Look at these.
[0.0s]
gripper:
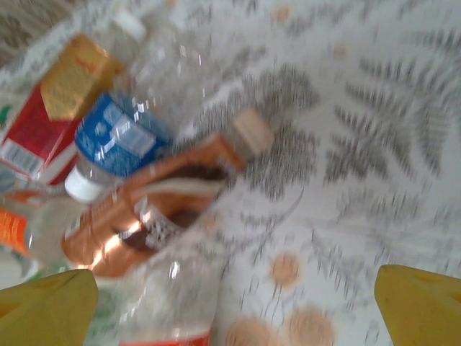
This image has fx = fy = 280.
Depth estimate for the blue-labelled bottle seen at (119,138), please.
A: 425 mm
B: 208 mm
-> B
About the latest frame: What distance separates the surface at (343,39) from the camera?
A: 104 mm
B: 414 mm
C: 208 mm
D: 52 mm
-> C
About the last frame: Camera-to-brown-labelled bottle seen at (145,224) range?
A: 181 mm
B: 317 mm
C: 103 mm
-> A
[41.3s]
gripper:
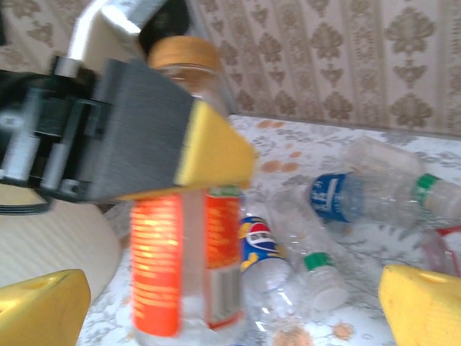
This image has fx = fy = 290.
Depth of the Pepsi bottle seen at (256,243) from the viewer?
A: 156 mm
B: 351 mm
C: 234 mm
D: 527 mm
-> B
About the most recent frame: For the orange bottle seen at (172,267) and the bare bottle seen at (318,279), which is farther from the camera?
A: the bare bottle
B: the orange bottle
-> A
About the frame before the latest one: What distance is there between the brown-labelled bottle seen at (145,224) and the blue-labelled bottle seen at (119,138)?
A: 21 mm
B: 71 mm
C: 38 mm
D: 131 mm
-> B
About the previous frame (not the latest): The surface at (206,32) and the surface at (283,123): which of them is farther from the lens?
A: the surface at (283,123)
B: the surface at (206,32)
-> B
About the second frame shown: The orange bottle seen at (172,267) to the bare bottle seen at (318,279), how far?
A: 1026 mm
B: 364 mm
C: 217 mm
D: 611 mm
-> C
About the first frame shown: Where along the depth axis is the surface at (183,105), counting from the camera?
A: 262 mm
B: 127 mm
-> A
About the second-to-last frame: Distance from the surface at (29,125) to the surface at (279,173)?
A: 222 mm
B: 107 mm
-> A
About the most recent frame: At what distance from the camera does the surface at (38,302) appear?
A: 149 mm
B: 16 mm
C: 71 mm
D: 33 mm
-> C
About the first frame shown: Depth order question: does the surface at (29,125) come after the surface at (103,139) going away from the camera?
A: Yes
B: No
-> A
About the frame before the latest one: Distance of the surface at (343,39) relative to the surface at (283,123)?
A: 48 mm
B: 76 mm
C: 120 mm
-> B
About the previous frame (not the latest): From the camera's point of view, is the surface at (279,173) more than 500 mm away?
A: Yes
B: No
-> B
